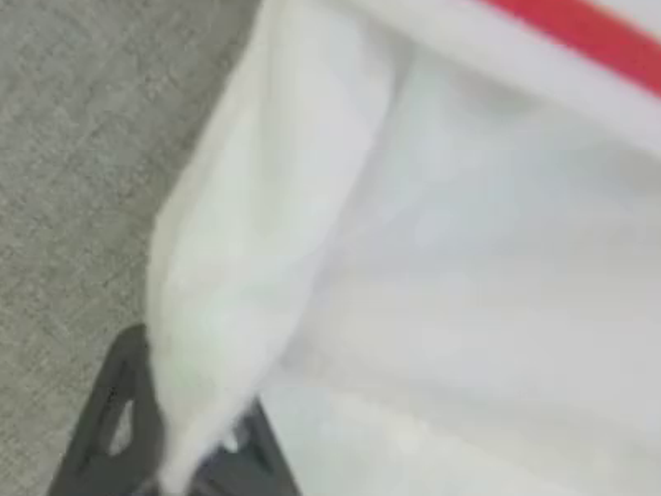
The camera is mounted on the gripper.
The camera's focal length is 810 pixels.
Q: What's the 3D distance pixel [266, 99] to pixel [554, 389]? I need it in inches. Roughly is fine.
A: 2 inches.
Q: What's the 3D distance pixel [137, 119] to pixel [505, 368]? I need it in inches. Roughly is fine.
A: 2 inches.
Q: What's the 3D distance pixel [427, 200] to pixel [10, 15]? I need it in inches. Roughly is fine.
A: 2 inches.
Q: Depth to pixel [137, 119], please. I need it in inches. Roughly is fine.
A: 4 inches.
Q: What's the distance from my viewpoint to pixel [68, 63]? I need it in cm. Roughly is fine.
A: 9 centimeters.
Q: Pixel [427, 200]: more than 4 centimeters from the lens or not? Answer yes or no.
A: Yes.
